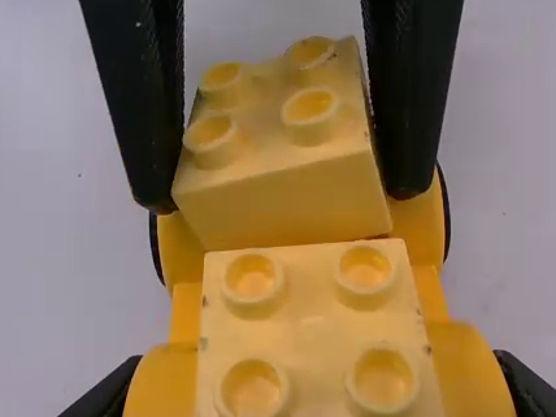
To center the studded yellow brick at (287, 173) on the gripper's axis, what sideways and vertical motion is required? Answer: To point right at the studded yellow brick at (287, 173), I need to shift 0.5 cm to the left and 3.9 cm up.
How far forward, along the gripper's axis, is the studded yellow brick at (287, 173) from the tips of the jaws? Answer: Along where the gripper points, the separation between its tips and the studded yellow brick at (287, 173) is 0.8 cm.
